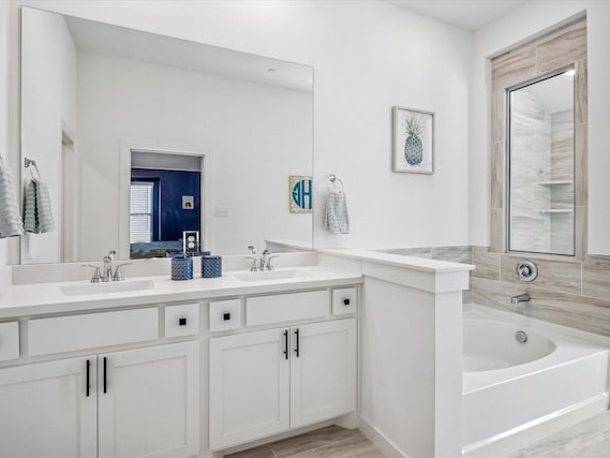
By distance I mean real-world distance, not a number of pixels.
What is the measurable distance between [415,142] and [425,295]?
1.62 m

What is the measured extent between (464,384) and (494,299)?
4.84 feet

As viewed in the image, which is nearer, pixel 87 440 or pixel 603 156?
pixel 87 440

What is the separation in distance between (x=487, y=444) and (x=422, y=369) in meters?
0.56

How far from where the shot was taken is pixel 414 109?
2940mm

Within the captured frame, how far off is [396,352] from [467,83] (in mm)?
2478

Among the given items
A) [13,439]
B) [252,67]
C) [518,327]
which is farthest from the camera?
[518,327]

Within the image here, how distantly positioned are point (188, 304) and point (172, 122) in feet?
3.48

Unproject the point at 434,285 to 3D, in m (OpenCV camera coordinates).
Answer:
(0.55, 0.24, 1.62)

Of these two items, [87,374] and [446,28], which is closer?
[87,374]

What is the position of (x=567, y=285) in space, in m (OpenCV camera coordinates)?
(1.77, 0.38, 2.59)

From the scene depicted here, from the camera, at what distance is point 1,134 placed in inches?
67.9

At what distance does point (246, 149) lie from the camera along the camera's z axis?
236 cm

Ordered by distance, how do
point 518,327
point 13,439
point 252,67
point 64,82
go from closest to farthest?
point 13,439 < point 64,82 < point 252,67 < point 518,327

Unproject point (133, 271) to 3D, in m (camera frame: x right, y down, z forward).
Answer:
(-0.95, 0.24, 2.06)

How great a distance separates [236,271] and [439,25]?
254 cm

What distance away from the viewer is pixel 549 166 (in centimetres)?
284

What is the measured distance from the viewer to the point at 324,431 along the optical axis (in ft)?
6.93

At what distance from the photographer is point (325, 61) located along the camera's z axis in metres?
2.59

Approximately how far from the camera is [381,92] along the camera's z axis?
9.24ft

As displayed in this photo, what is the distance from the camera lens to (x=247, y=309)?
1.83m

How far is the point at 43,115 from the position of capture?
188cm
